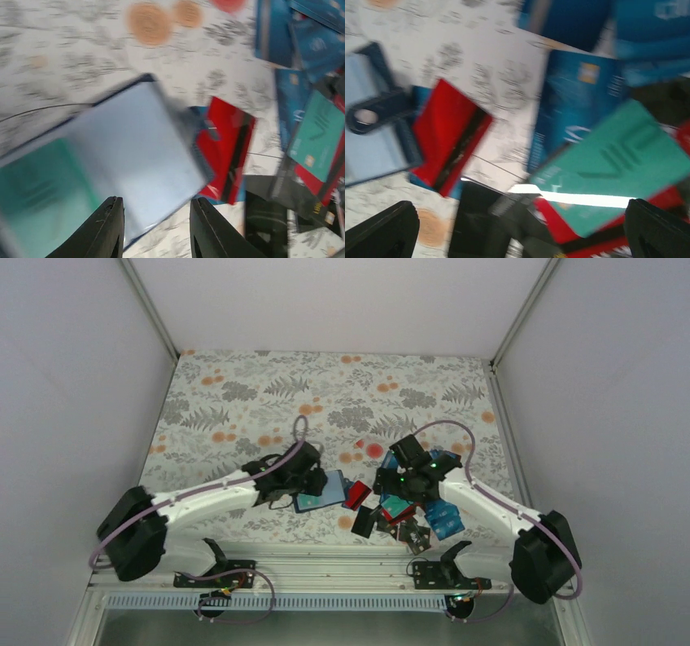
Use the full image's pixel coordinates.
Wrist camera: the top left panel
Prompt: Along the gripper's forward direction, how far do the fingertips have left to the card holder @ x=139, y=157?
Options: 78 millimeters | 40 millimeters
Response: 78 millimeters

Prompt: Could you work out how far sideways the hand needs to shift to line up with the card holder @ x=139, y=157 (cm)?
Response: 1.3 centimeters left.

